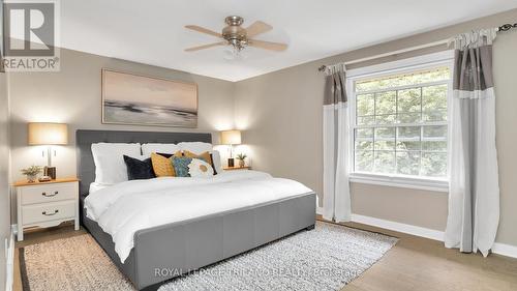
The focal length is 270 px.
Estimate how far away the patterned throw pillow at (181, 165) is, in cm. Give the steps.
Edges: (171, 159), (192, 159)
True size: about 26.3 cm
Apparent size = 192 - 171 = 21 px
Depth = focal length * true size / apparent size = 270 * 26.3 / 21 = 338.1 cm
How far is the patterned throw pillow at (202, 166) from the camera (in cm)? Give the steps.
Edges: (188, 168), (213, 168)
True size: about 31.0 cm
Apparent size = 213 - 188 = 25 px
Depth = focal length * true size / apparent size = 270 * 31.0 / 25 = 334.8 cm
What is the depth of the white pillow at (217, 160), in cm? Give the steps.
Edges: (214, 149), (219, 173)
True size: about 37.9 cm
Apparent size = sqrt((219 - 214)^2 + (173 - 149)^2) = 25 px
Depth = focal length * true size / apparent size = 270 * 37.9 / 25 = 409.3 cm
